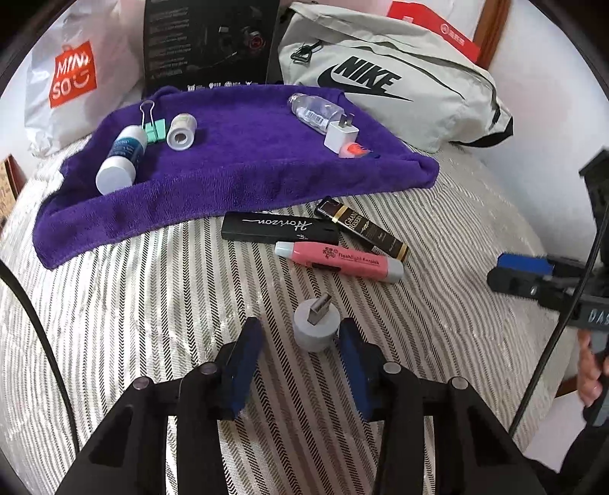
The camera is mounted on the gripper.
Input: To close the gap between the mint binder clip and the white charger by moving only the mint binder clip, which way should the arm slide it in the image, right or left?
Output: right
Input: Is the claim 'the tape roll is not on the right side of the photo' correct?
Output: yes
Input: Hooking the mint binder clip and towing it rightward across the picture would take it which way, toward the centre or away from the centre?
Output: toward the centre
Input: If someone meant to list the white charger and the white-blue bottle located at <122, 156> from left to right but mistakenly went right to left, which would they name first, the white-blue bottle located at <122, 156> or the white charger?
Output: the white charger
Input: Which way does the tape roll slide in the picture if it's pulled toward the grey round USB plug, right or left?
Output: right
